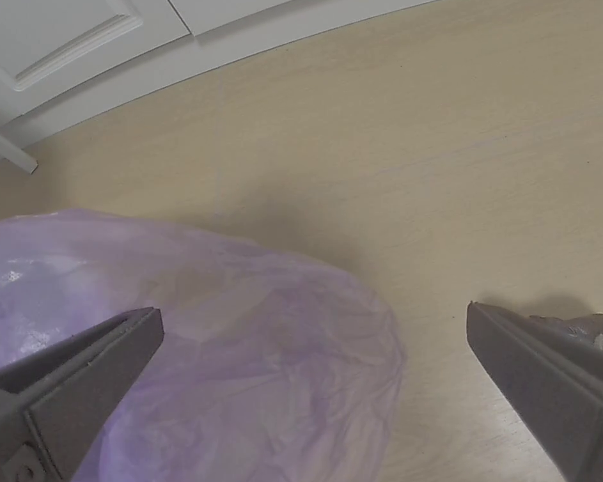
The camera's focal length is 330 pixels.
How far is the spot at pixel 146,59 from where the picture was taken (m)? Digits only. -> 0.440
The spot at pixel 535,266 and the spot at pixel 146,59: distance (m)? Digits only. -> 0.584
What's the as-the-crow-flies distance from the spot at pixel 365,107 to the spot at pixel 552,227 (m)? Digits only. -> 0.252
